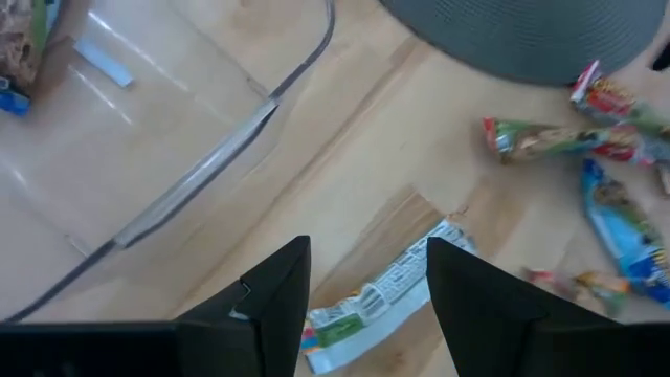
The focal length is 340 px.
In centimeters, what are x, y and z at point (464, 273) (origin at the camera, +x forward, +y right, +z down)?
(7.9, 3.0, 1.9)

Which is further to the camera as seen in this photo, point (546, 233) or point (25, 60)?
point (546, 233)

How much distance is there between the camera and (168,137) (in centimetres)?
20.9

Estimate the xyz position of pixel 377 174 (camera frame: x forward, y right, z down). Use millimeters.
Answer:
(234, 27, -12)

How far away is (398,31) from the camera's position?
0.853ft

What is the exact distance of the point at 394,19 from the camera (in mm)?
262

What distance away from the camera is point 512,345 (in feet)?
0.205

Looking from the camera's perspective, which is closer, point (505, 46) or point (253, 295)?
point (253, 295)

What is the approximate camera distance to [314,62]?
0.787ft

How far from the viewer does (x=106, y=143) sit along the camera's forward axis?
0.657ft

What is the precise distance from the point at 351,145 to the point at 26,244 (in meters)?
0.195

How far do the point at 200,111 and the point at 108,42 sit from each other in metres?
0.072

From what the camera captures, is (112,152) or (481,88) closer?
(112,152)

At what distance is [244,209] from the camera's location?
211mm

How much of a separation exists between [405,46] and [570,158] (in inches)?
6.33

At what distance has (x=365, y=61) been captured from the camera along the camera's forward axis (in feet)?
0.818

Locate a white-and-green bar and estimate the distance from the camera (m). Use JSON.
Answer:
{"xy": [382, 304], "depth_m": 0.192}

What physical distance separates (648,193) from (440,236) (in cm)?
20.9
